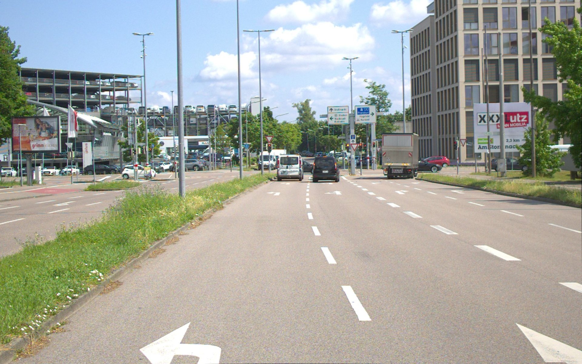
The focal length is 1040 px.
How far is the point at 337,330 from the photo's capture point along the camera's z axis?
9637 mm

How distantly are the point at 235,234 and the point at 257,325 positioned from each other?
41.0ft

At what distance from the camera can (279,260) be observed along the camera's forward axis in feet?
55.9

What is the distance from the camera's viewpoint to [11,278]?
12.3 metres

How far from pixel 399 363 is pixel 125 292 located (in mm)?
5162

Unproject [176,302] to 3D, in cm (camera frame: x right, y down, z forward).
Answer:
(-126, 138, 1161)

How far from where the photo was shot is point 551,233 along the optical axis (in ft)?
77.1

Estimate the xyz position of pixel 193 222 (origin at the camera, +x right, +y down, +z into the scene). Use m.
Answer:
(-2.20, 1.01, 24.03)

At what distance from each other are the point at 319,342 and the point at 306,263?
7.25m

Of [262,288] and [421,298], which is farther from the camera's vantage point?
[262,288]

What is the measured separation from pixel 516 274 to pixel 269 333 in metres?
6.26

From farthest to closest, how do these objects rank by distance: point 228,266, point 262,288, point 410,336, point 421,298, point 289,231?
point 289,231 → point 228,266 → point 262,288 → point 421,298 → point 410,336

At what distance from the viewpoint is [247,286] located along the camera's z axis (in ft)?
43.3

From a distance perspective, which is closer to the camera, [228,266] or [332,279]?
[332,279]

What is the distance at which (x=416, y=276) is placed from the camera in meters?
14.5

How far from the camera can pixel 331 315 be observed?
10610 mm

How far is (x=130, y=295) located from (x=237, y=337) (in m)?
3.30

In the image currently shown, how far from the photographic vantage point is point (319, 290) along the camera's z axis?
12.8m

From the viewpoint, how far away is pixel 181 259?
1696 cm

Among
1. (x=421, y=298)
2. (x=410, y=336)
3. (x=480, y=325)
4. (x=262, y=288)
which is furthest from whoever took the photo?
(x=262, y=288)

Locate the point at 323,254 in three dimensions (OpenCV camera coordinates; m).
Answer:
(0.61, 1.32, 18.24)

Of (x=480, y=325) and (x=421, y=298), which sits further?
(x=421, y=298)

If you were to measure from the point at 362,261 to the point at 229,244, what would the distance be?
3.80 metres
